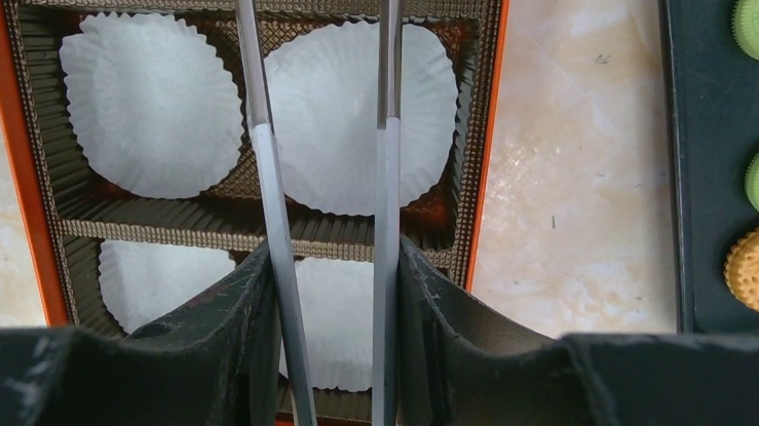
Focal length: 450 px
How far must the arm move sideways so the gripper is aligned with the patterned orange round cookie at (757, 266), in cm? Right 20.2cm.
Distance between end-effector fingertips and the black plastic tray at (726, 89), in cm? 19.3cm.
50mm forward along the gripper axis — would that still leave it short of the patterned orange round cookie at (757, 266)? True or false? False.
